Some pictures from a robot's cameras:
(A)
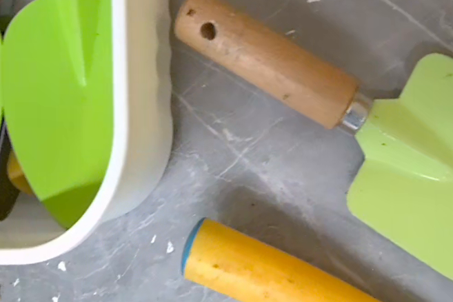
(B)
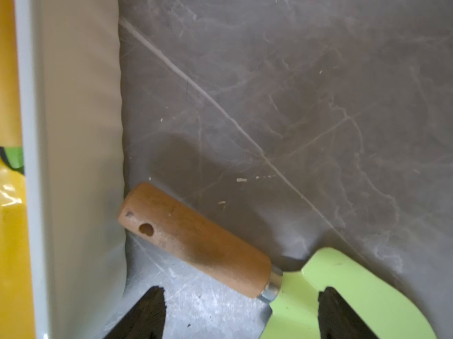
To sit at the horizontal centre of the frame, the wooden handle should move right.
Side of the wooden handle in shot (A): right.
